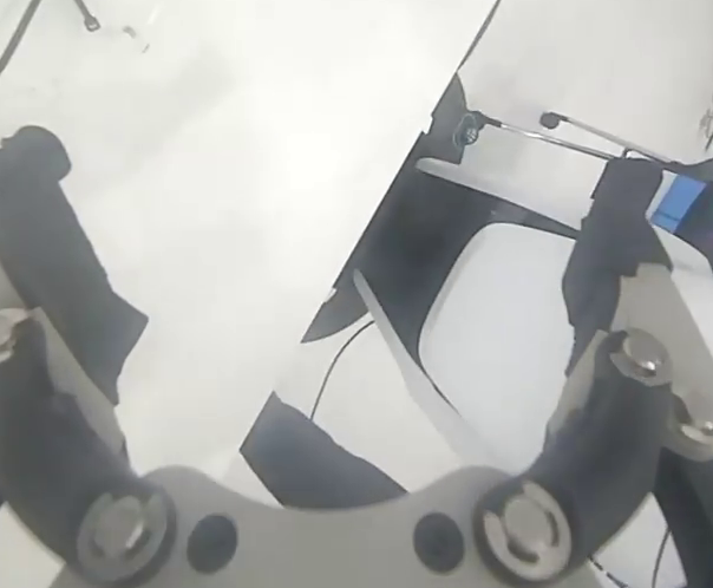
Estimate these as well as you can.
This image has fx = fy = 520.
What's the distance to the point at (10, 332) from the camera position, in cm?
7.5 cm
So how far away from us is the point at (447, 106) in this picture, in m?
0.874 m
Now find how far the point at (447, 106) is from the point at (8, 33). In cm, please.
79.5 cm
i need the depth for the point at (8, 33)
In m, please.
0.173 m
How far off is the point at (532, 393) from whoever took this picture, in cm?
38.9 cm
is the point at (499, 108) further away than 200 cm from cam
no
